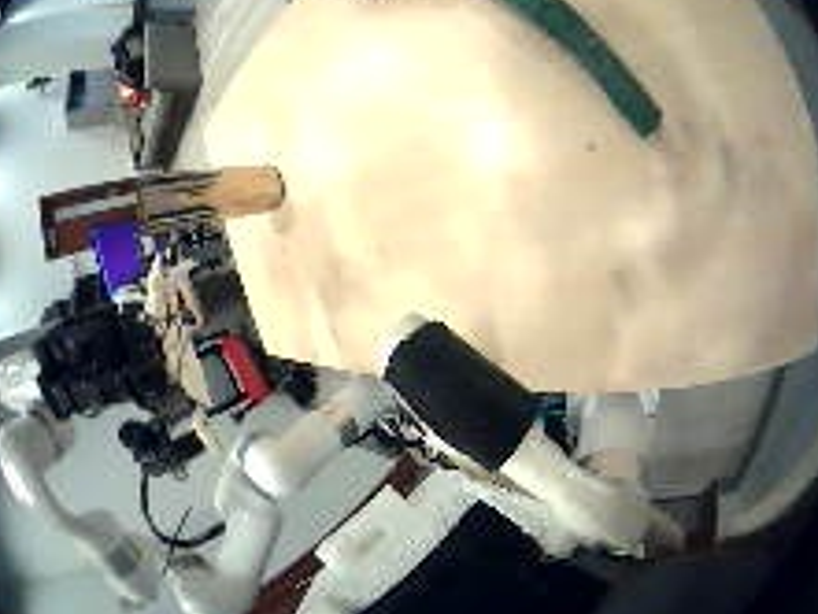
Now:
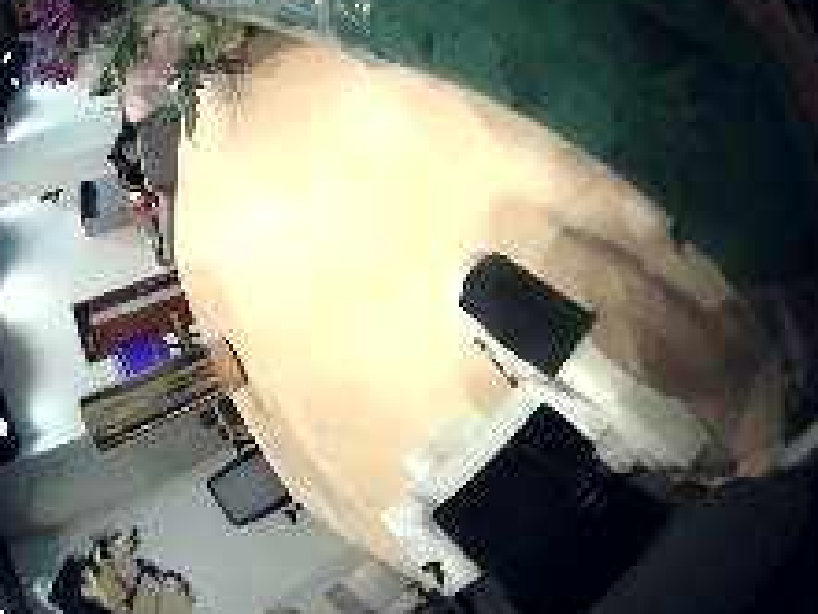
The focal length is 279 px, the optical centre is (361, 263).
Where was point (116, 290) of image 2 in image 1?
[87, 187]
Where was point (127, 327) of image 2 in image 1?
[90, 226]
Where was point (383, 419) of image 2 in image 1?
[438, 157]
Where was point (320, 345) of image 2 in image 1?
[403, 121]
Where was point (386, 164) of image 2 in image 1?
[474, 32]
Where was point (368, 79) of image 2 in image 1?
[473, 4]
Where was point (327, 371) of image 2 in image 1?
[402, 138]
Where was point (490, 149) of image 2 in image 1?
[512, 33]
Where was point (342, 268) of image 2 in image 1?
[438, 71]
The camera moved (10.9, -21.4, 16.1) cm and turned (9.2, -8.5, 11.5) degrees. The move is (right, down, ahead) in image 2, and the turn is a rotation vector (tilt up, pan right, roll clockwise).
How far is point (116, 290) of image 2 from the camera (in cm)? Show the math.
Same point in image 1: (87, 187)
Lens distortion: too large to triangulate
Depth by eye: about 318.9 cm
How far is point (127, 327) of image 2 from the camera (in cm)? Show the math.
Same point in image 1: (90, 226)
Lens distortion: too large to triangulate
Depth by eye: about 320.1 cm
